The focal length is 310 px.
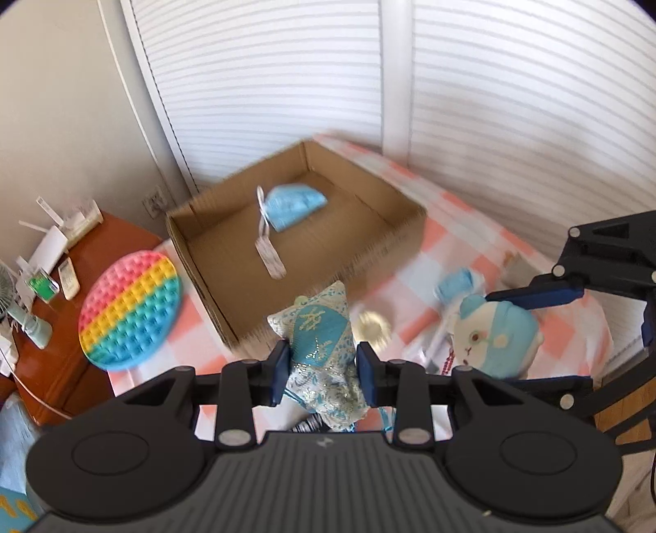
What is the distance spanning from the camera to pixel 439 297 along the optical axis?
1.135 ft

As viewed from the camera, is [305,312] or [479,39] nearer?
[305,312]

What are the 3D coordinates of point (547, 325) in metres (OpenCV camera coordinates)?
(0.277, 0.062, 0.300)

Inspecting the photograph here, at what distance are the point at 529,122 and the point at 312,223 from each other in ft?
1.24

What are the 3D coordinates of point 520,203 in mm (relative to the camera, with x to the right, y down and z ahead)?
(361, -131, 465)

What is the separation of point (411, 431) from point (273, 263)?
1.090ft

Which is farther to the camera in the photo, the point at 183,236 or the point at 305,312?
the point at 183,236

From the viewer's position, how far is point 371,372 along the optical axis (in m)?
0.11

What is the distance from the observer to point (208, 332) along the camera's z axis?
355mm

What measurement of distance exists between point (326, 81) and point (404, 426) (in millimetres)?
601

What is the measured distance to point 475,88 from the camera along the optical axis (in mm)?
358

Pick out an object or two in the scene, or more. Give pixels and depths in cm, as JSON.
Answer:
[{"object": "blue mask", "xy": [293, 205], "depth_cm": 41.1}, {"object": "checked cloth", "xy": [447, 213], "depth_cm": 42.6}, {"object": "brocade pouch", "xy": [324, 349], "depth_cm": 14.2}, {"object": "open cardboard box", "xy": [394, 250], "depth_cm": 32.9}, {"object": "rainbow pop mat", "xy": [131, 310], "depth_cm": 36.9}]

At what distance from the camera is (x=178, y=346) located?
0.35 meters

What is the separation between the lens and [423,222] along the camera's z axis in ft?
1.10

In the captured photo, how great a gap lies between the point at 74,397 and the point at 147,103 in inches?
33.18

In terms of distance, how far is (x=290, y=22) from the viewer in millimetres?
423

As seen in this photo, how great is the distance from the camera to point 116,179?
766 mm

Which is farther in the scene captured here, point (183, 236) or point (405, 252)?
point (183, 236)
